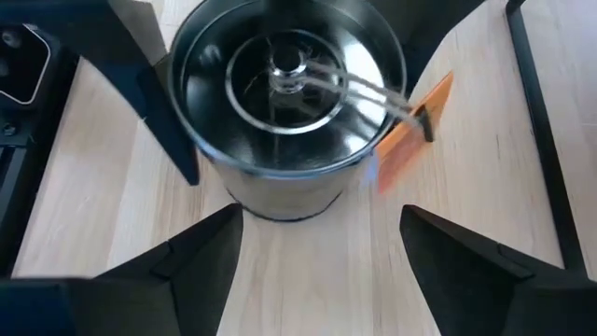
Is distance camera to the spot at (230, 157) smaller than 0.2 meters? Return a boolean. true
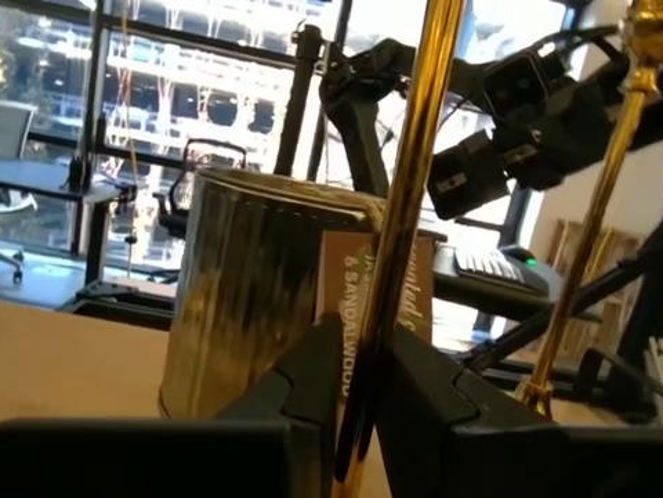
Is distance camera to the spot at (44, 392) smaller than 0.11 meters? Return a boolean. false
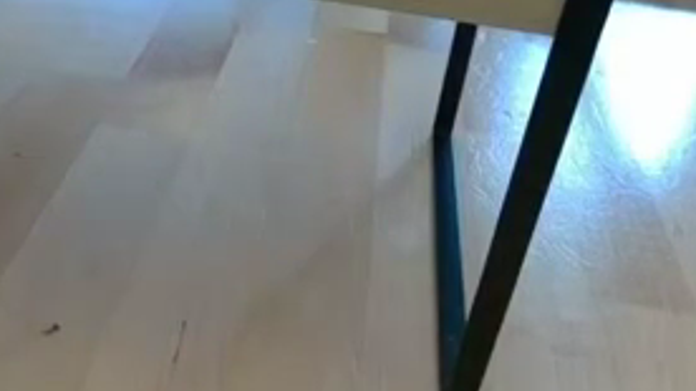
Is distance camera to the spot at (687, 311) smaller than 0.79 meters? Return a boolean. true
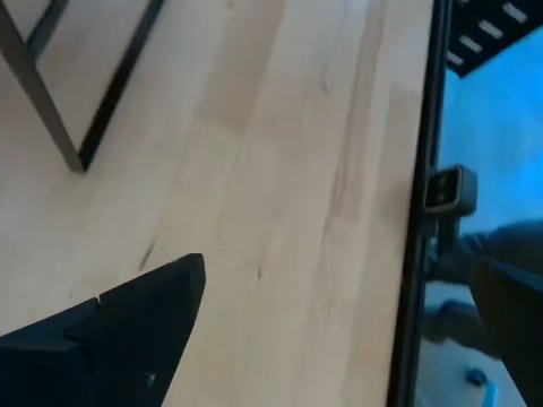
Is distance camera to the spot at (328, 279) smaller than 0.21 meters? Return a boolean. false
